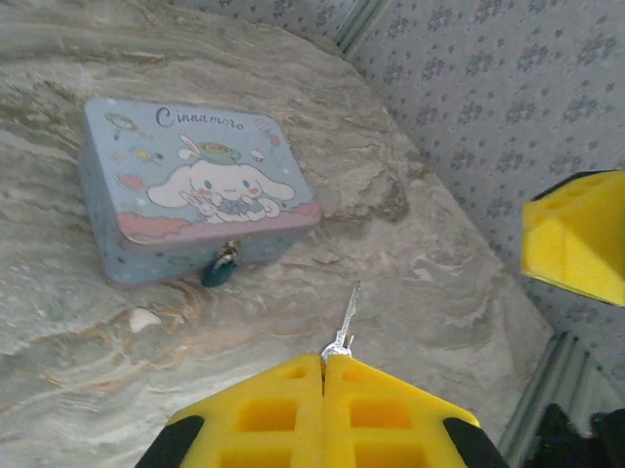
Give a pixel on the small dark bluish padlock, and its distance along the optical axis in metres.

<219, 269>, 0.32 m

From this vantage point, how far off is pixel <149, 409>? Measure in metres. A rough figure will do.

0.26 m

Is pixel <552, 298> less than 1.2 m from the camera?

yes

